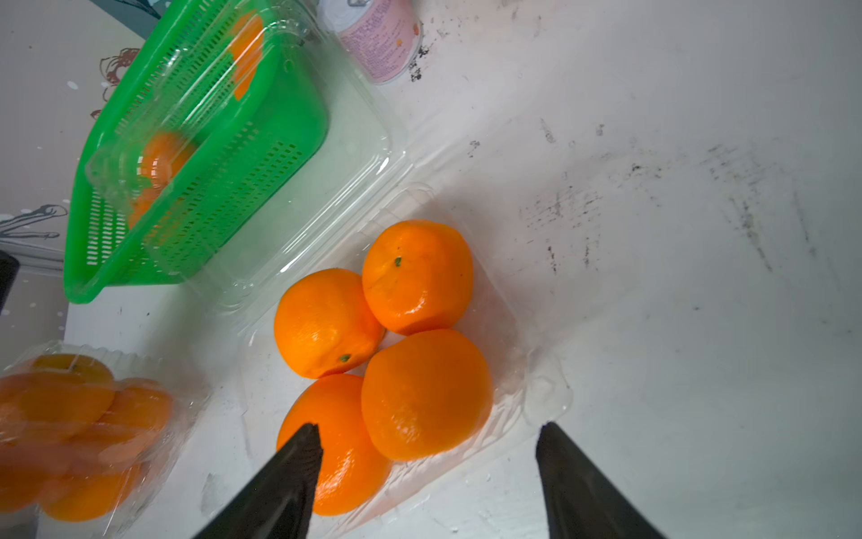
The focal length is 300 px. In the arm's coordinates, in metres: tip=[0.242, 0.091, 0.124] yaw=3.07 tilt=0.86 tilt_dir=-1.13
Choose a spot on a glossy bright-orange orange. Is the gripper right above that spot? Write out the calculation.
Glossy bright-orange orange: pixel (354, 468)
Spot straight below the gripper: (519, 396)
Error right in the picture: about -0.081 m
Error up in the picture: about -0.036 m
Picture right, in the arm's axes = (cos(yaw), sin(yaw)) = (cos(3.07), sin(3.07)) = (-0.997, 0.072)
Picture up, in the arm's axes = (-sin(yaw), cos(yaw)) = (-0.072, -0.997)
Move = error right * picture right + error up * picture up = -0.081 * (-0.997, 0.072) + (-0.036) * (-0.072, -0.997) = (0.083, 0.030) m
Target = tip + move = (0.242, 0.091) + (0.083, 0.030) = (0.325, 0.121) m
Length of the move = sqrt(0.083^2 + 0.030^2) = 0.088 m
Lined up (within 0.02 m)? 0.088 >= 0.02, so no
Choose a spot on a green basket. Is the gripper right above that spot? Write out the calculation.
Green basket: pixel (258, 135)
Spot straight below the gripper: (519, 396)
Error right in the picture: about -0.203 m
Error up in the picture: about 0.201 m
Picture right, in the arm's axes = (cos(yaw), sin(yaw)) = (cos(3.07), sin(3.07)) = (-0.997, 0.072)
Picture up, in the arm's axes = (-sin(yaw), cos(yaw)) = (-0.072, -0.997)
Move = error right * picture right + error up * picture up = -0.203 * (-0.997, 0.072) + 0.201 * (-0.072, -0.997) = (0.188, -0.215) m
Target = tip + move = (0.242, 0.091) + (0.188, -0.215) = (0.430, -0.124) m
Length of the move = sqrt(0.188^2 + (-0.215)^2) = 0.286 m
Lined up (within 0.02 m)? 0.286 >= 0.02, so no
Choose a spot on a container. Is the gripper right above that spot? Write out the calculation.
Container: pixel (85, 452)
Spot straight below the gripper: (519, 396)
Error right in the picture: about -0.380 m
Error up in the picture: about -0.063 m
Picture right, in the arm's axes = (cos(yaw), sin(yaw)) = (cos(3.07), sin(3.07)) = (-0.997, 0.072)
Picture up, in the arm's axes = (-sin(yaw), cos(yaw)) = (-0.072, -0.997)
Move = error right * picture right + error up * picture up = -0.380 * (-0.997, 0.072) + (-0.063) * (-0.072, -0.997) = (0.383, 0.035) m
Target = tip + move = (0.242, 0.091) + (0.383, 0.035) = (0.625, 0.126) m
Length of the move = sqrt(0.383^2 + 0.035^2) = 0.385 m
Lined up (within 0.02 m)? 0.385 >= 0.02, so no
